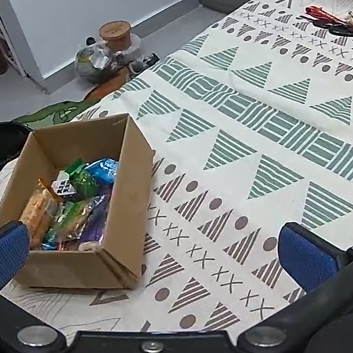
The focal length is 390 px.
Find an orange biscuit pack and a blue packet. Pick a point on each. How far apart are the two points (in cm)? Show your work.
Orange biscuit pack: pixel (40, 207), depth ≈ 45.2 cm
Blue packet: pixel (104, 166), depth ≈ 48.5 cm
Gap across the image ≈ 8.9 cm
Depth gap = 48.5 - 45.2 = 3.3 cm
Total distance = √(gap across the image² + depth gap²) = √(8.9² + 3.3²) = 9.5 cm
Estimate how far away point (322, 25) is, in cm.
68.8
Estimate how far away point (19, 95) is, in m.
1.652
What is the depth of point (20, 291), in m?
0.437
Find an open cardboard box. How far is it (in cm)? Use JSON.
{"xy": [137, 162], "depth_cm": 46.1}
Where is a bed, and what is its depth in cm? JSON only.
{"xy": [349, 120], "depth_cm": 49.4}
